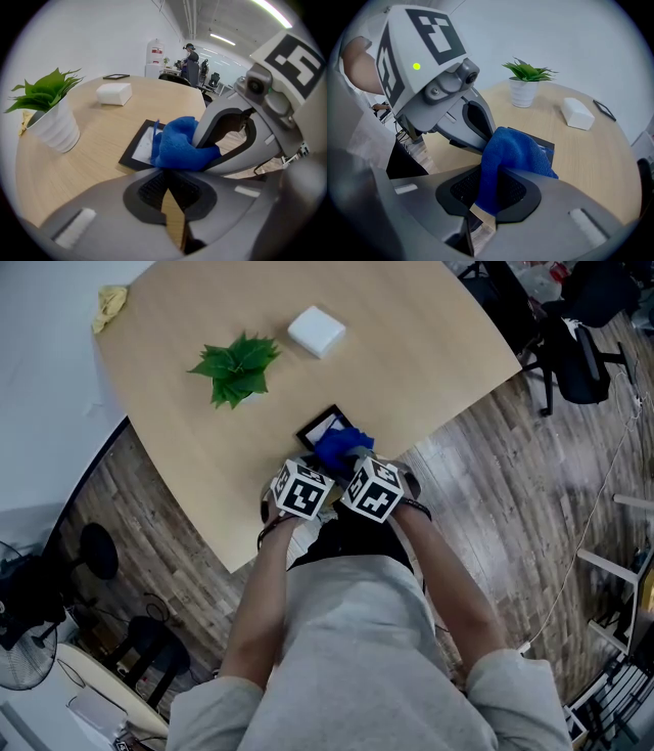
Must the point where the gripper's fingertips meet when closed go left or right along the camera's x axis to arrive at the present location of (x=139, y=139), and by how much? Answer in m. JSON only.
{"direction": "left", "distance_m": 0.057}

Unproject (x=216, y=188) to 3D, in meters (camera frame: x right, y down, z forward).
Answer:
(0.041, 0.045, 0.044)

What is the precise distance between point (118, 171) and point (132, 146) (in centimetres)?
4.8

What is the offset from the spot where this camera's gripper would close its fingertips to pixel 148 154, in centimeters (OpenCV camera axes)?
(-3.5, -1.1, 2.0)

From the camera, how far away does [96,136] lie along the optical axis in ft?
0.463

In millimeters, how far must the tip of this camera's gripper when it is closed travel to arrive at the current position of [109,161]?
105

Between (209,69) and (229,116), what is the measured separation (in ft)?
14.535

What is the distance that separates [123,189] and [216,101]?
0.455 feet

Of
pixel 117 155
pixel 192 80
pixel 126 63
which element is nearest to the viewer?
pixel 117 155

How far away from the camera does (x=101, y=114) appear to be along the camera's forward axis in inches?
7.62

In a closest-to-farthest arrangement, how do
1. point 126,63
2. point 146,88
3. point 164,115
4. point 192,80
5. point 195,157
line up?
point 195,157
point 164,115
point 146,88
point 126,63
point 192,80

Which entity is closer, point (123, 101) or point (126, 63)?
point (123, 101)

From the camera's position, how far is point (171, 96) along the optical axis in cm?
33.0

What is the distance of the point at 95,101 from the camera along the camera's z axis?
9.43 inches

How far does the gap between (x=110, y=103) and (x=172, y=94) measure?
268mm

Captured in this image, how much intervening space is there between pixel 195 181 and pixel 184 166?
0.019 metres

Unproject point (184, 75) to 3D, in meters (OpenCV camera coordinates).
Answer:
(0.503, -1.390, 1.663)

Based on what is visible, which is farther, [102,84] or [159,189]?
[102,84]

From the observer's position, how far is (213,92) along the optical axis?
133.68 inches

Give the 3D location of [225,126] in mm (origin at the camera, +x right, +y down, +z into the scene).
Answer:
(89, -6, 94)

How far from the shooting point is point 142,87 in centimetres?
38.1

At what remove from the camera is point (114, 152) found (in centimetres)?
12.6

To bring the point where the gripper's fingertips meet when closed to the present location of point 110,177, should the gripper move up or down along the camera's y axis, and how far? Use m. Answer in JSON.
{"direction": "down", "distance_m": 0.022}

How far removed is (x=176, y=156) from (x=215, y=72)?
4482 millimetres

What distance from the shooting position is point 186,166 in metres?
0.073

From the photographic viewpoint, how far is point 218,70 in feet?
8.550

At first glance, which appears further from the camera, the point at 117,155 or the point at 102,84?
the point at 102,84
